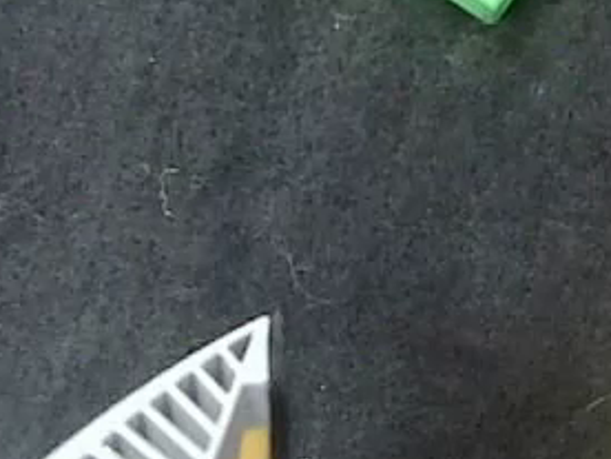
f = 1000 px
If I'm looking through this camera, how far away is the spot at pixel (297, 355)? -> 14.9 cm
Find the distance between the spot at pixel (40, 9) and the camera. -> 16.1 cm
Depth reading at the spot at pixel (65, 25)? -> 16.0 cm
Is the gap between the camera and the spot at pixel (437, 45) smaller than 30 cm? -> Yes
What's the depth of the spot at pixel (339, 94) in this frame? -> 15.2 cm
